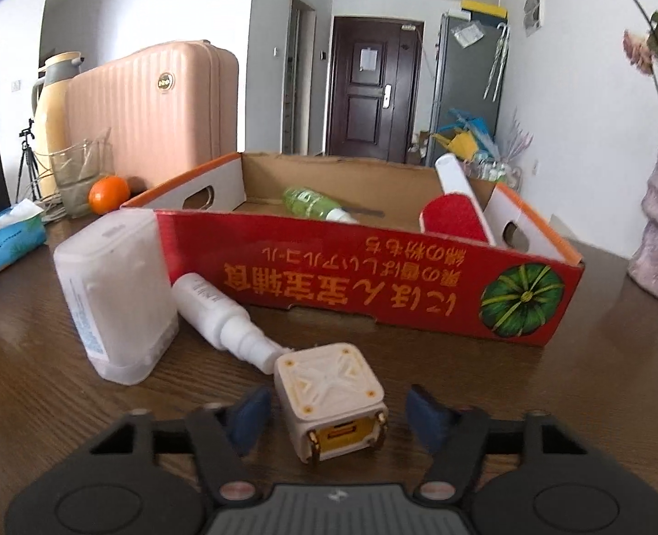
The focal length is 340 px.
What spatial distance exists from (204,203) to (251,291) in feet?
0.570

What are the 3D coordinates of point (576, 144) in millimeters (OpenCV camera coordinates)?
(962, -527, 1024)

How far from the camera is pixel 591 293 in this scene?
0.294 meters

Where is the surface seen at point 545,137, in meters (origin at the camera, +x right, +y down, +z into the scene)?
(1.059, -0.688, 1.364)

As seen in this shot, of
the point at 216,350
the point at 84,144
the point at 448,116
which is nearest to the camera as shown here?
the point at 216,350

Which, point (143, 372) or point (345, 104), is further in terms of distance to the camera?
point (345, 104)

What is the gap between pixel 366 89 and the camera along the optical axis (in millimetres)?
4176

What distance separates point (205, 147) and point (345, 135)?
14.599 feet

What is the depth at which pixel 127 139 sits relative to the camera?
430mm

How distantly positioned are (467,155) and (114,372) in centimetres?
246.8

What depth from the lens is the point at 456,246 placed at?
7.38 inches

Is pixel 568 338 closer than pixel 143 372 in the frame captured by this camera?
No

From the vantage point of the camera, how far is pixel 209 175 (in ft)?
1.132

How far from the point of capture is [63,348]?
18.4 cm

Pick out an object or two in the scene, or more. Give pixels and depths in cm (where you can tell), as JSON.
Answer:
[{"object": "red cardboard box", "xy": [384, 282], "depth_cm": 20.9}, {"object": "wooden table", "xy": [567, 415]}]

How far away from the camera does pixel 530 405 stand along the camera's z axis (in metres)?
0.165

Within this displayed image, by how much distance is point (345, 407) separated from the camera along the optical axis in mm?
127

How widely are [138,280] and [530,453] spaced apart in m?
0.185
